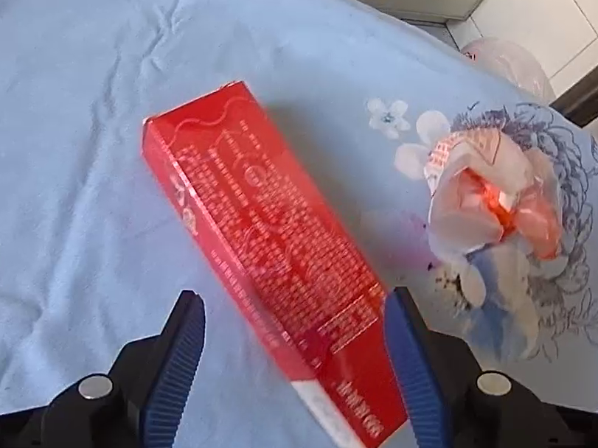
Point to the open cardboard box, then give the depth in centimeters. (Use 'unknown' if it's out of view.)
unknown
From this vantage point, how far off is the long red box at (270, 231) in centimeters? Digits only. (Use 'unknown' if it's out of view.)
14.7
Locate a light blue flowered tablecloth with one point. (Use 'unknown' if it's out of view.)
(5, 166)
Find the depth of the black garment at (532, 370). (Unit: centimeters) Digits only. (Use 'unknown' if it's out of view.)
unknown
